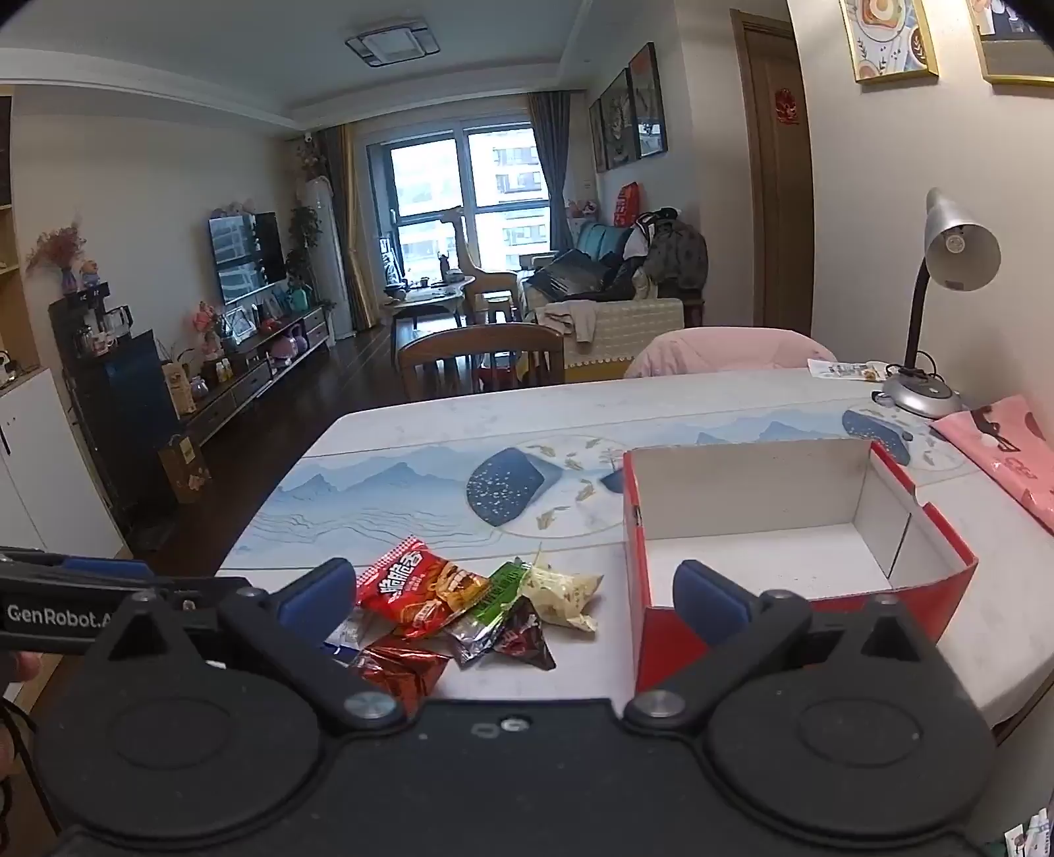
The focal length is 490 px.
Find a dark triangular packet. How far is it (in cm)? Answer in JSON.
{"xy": [524, 633], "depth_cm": 37.7}
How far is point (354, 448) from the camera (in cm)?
78.6
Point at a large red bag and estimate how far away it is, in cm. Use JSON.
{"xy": [422, 584], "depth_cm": 41.3}
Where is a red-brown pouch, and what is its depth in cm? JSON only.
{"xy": [399, 670], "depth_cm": 33.5}
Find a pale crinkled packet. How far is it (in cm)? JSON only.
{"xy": [564, 591], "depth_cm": 39.7}
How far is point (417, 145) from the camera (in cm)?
438.4
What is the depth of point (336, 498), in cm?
65.1
